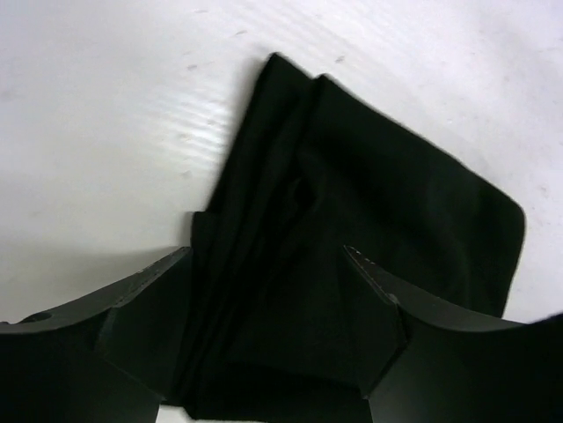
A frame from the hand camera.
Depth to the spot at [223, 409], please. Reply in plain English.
5.8in from the camera.

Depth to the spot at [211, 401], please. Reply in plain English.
5.8in from the camera.

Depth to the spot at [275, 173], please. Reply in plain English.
6.1in from the camera.

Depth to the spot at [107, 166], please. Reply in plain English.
5.3in from the camera.

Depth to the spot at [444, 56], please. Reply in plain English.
8.3in from the camera.

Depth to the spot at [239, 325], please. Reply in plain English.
6.0in from the camera.

